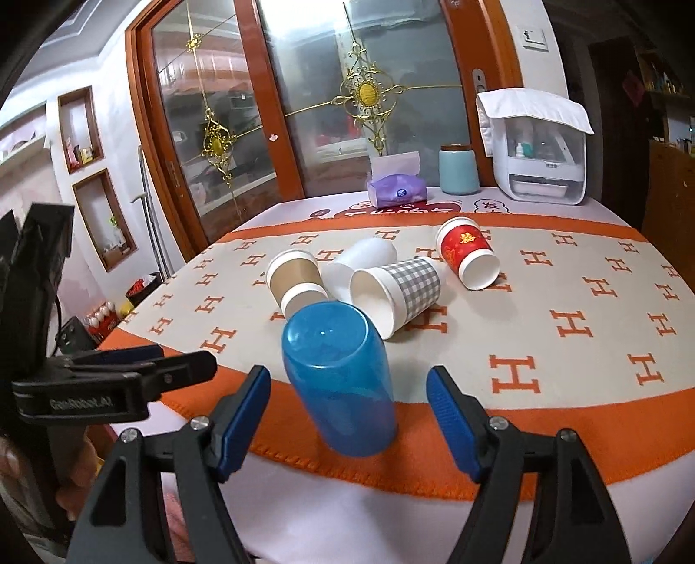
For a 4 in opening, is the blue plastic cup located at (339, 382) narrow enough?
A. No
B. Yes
B
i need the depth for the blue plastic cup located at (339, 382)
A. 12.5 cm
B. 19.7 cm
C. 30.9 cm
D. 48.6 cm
A
